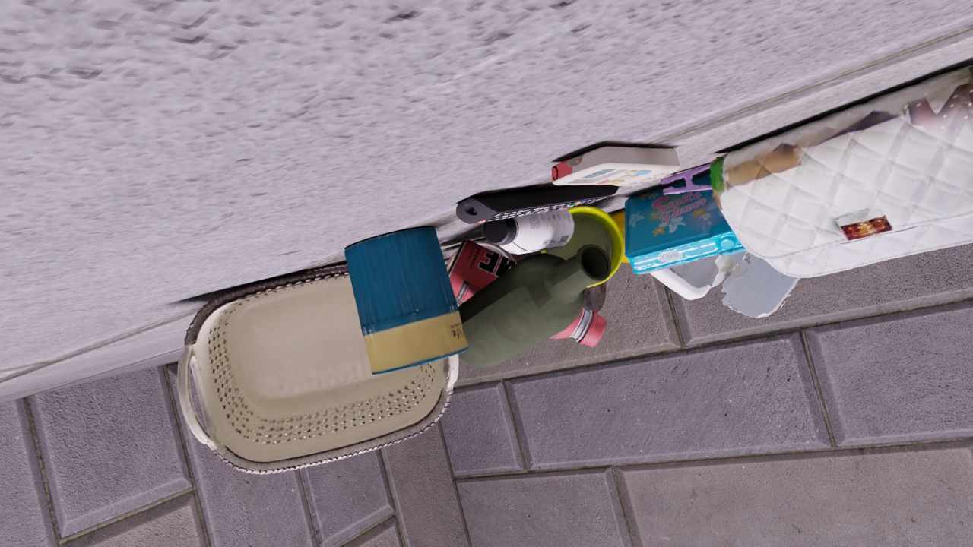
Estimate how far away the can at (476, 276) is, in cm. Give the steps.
Edge pixels: (455, 298), (512, 256)
True span ~ 8.2 cm
Span in pixels = sqrt((512 - 455)**2 + (298 - 256)**2) = 71 px
Focal length ~ 700 px
Distance from the camera = focal length * true span / span in pixels = 700 * 8.2 / 71 = 80.8 cm
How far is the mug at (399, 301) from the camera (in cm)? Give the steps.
Edge pixels: (388, 233), (422, 365)
True span ~ 11.5 cm
Span in pixels = sqrt((422 - 388)**2 + (365 - 233)**2) = 136 px
Distance from the camera = focal length * true span / span in pixels = 700 * 11.5 / 136 = 59.2 cm
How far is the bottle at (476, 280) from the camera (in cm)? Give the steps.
Edge pixels: (448, 268), (603, 324)
True span ~ 17.6 cm
Span in pixels = sqrt((603 - 448)**2 + (324 - 268)**2) = 165 px
Distance from the camera = focal length * true span / span in pixels = 700 * 17.6 / 165 = 74.7 cm
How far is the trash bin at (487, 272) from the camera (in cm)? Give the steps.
Edge pixels: (450, 281), (603, 288)
True span ~ 20.6 cm
Span in pixels = sqrt((603 - 450)**2 + (288 - 281)**2) = 153 px
Distance from the camera = focal length * true span / span in pixels = 700 * 20.6 / 153 = 94.2 cm
